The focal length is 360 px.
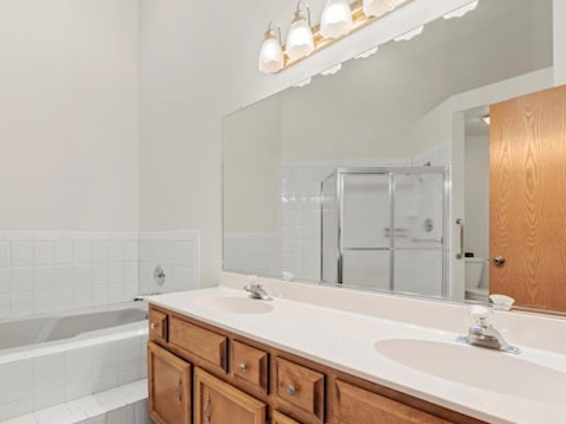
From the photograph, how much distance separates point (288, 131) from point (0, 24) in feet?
7.06

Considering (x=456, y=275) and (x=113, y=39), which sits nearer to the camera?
(x=456, y=275)

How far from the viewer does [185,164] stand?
2.42 metres

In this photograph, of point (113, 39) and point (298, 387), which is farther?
point (113, 39)

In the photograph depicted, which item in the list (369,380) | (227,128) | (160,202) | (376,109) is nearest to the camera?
(369,380)

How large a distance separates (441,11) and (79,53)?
8.18 ft

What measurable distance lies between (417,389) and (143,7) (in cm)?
328

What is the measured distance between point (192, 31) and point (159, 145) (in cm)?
81

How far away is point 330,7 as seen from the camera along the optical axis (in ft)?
4.96

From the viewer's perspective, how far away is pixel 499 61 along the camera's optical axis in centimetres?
118

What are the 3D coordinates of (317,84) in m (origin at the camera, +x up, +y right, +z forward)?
(0.55, 0.13, 1.66)

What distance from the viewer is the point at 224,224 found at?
2088 mm

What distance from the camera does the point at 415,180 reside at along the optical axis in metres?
1.36

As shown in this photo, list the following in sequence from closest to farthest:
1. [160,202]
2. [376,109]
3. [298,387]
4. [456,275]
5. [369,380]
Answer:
1. [369,380]
2. [298,387]
3. [456,275]
4. [376,109]
5. [160,202]

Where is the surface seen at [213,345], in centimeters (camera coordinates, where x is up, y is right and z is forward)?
(-49, -26, 127)

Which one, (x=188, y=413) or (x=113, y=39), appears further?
(x=113, y=39)

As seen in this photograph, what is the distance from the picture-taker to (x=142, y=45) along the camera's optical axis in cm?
291

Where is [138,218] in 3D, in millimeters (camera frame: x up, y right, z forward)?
(-61, -1237, 2908)

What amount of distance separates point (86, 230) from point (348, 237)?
2083 millimetres

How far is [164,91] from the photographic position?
8.65 feet

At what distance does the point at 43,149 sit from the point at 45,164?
109mm

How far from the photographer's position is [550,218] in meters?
1.08

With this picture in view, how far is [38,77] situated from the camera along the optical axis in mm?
2381
